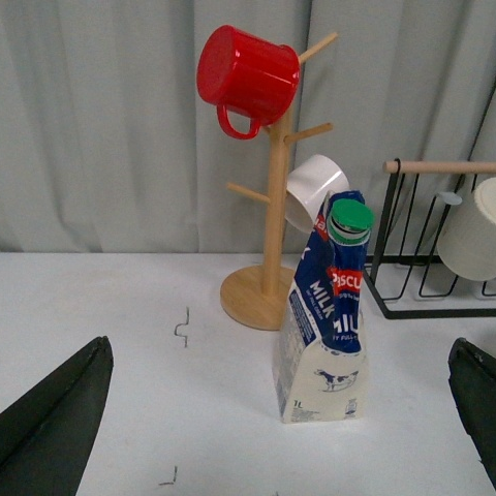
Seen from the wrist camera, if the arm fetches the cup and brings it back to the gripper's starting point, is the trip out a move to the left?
No

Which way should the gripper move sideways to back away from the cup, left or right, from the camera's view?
Left

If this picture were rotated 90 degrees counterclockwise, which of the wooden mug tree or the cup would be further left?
The cup

